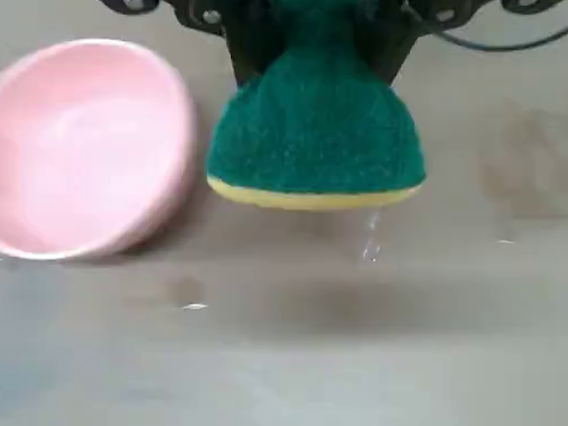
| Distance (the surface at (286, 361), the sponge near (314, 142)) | 157 millimetres |
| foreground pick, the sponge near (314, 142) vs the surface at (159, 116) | The sponge near (314, 142) |
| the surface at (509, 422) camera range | 220 millimetres |
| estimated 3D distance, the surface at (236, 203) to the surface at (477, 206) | 147 millimetres |
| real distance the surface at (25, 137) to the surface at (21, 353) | 132 millimetres |
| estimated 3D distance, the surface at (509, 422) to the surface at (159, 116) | 254 millimetres |
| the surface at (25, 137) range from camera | 272 millimetres |
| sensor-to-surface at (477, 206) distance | 260 millimetres |
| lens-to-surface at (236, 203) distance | 272 millimetres |
